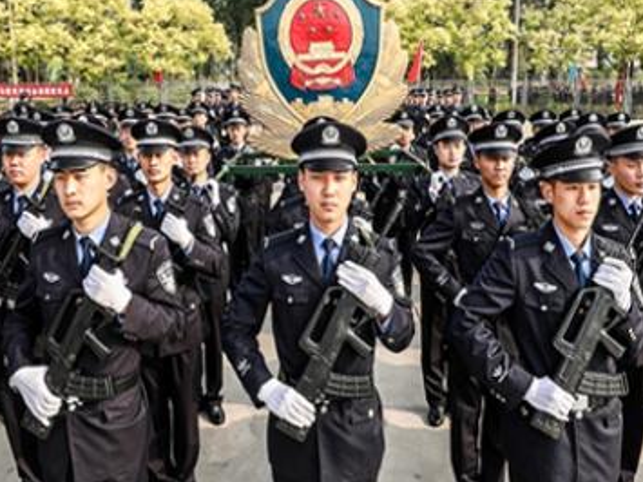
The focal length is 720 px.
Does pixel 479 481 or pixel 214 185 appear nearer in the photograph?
pixel 479 481

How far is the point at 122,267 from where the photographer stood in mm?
3054

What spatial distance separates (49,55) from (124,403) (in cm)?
3469

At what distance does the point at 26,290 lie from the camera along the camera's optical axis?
318cm

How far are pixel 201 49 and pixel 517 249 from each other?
126ft

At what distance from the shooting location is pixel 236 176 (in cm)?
901

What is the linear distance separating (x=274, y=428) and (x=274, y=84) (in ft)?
16.1

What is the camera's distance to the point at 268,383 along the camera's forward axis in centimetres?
294

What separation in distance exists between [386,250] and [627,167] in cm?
277

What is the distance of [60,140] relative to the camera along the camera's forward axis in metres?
3.03

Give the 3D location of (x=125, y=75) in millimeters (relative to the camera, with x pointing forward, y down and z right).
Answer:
(38899, -9018, -10684)

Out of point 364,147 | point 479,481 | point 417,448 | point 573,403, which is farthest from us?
point 417,448

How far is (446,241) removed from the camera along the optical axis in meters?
5.28

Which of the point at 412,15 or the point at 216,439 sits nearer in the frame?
the point at 216,439

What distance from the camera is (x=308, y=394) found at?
2928 mm

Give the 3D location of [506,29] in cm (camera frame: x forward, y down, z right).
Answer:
(3474, -990, 862)

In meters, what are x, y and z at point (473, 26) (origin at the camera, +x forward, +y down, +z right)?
(34.58, -10.06, 7.08)

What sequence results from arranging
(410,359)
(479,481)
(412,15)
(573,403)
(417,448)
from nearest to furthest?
(573,403), (479,481), (417,448), (410,359), (412,15)

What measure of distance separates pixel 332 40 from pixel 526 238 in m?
4.61

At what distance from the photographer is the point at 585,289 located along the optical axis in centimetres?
304

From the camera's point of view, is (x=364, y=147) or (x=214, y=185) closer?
(x=364, y=147)

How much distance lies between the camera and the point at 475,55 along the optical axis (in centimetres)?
3459

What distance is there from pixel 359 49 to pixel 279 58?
81 cm
